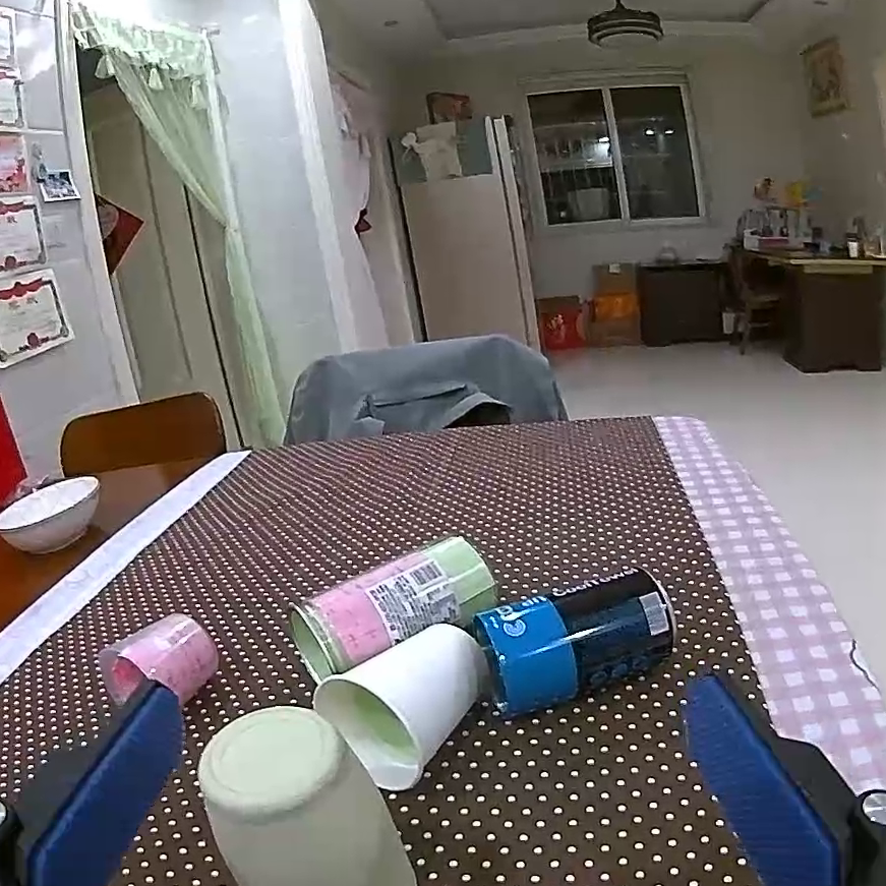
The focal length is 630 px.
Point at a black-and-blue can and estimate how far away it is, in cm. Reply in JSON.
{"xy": [570, 645], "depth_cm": 33.5}
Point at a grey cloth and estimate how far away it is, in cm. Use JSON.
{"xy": [484, 378], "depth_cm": 110.0}
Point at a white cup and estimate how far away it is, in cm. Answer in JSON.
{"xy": [298, 819], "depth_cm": 20.5}
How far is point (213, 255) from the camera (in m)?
2.313
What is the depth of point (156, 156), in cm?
209.1
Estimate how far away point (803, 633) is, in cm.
37.1
